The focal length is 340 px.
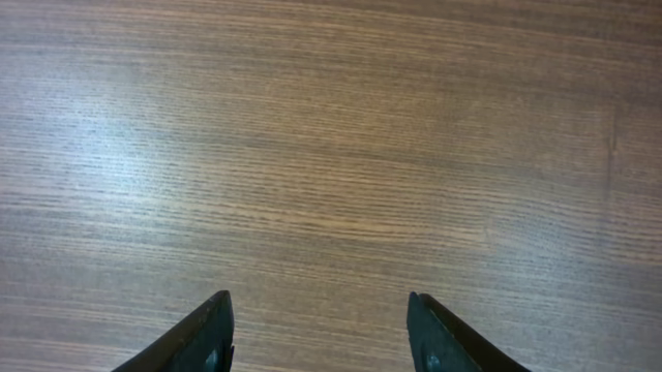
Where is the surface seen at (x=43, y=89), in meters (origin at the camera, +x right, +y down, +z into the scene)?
(-0.188, -0.063, 0.220)

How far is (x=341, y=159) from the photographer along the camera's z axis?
8.48 inches

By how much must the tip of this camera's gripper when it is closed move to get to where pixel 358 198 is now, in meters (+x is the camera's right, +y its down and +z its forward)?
(0.019, -0.026, 0.118)

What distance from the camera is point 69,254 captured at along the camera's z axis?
209mm

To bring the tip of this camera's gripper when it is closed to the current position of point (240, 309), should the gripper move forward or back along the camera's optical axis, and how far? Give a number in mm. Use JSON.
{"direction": "forward", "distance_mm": 112}

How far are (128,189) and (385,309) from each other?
0.179 metres

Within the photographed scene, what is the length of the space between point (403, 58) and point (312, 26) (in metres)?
0.064

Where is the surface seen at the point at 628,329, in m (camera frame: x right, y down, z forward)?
(0.186, 0.089, 0.206)

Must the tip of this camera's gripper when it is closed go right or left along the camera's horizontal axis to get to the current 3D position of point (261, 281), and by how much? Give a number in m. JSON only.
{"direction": "left", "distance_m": 0.041}

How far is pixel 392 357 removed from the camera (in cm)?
20.4

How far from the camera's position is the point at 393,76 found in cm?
22.1

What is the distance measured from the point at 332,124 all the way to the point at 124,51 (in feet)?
0.484

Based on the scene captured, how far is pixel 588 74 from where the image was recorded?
0.221 metres

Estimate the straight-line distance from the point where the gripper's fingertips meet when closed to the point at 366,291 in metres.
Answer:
0.120

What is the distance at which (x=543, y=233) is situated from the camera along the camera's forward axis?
0.211m

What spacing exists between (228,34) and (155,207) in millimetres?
123

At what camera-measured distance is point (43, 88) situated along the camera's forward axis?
0.721ft

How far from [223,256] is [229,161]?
0.197 ft

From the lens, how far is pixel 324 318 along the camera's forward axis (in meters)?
0.206

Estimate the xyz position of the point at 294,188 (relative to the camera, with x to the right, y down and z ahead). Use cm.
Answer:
(-2.1, 0.2, 21.4)

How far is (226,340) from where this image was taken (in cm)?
8.6

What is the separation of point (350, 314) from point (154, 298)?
0.122m
